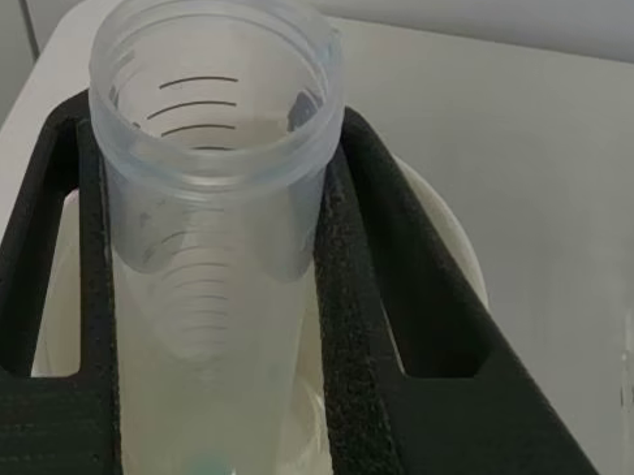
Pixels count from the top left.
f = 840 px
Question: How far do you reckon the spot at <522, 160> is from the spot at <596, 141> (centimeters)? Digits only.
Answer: 2.6

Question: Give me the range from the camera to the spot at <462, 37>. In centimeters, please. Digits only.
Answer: 33.2

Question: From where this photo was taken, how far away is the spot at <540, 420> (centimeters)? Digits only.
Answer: 8.1

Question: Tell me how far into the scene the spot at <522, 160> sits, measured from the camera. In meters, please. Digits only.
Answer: 0.308

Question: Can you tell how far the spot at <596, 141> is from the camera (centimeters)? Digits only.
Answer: 31.3

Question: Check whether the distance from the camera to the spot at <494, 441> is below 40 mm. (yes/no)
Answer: No

